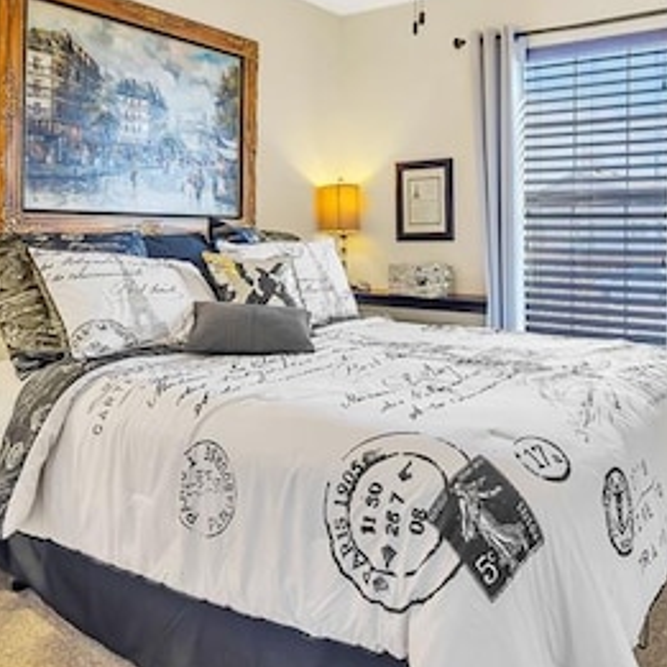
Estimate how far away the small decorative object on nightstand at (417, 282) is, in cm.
414.5
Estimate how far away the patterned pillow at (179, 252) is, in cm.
306.4
